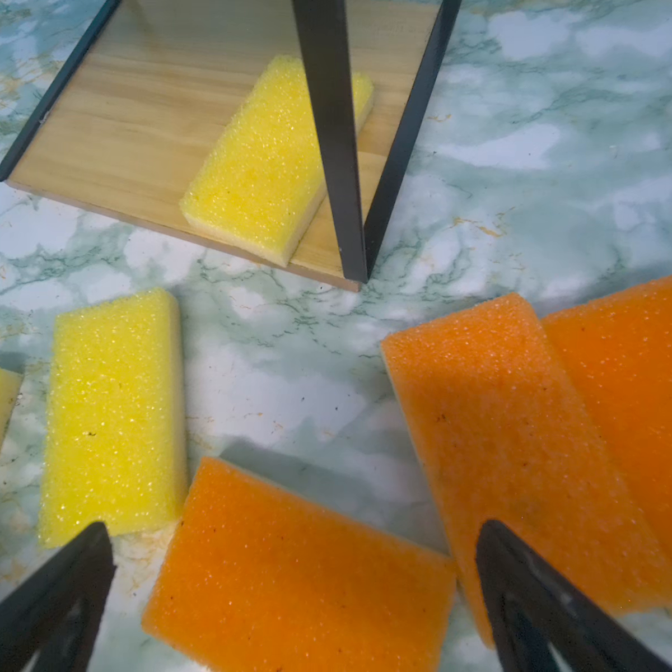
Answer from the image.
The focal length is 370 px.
Width-wise, the bright yellow rectangular sponge at pixel [115, 474] comes in at 2.9 inches.
Measured from the camera, the orange rectangular foam sponge at pixel [287, 589] is 6.1 inches away.
